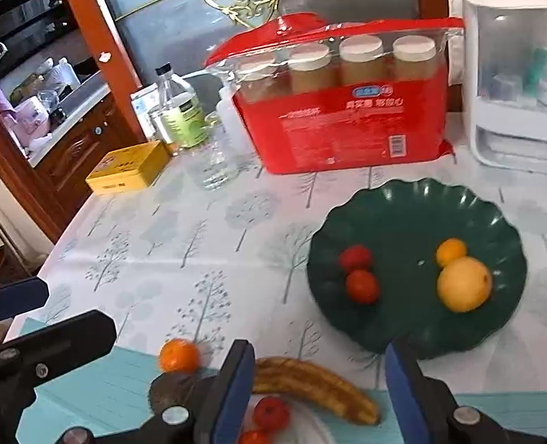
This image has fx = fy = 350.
point (382,431) depth (from camera) ... 10.0 inches
far object point (157,206) vs point (73,198) ... point (73,198)
depth excess of point (47,222) over point (261,394) ... 37.3 inches
camera range to point (530,70) ... 12.8 inches
point (67,234) distance from lens ... 26.3 inches
